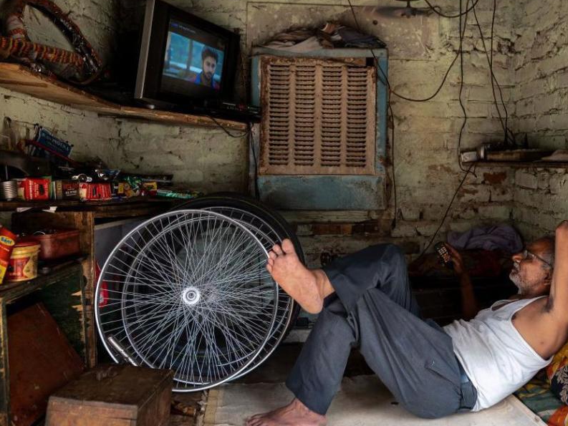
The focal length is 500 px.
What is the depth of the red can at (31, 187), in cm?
209.6
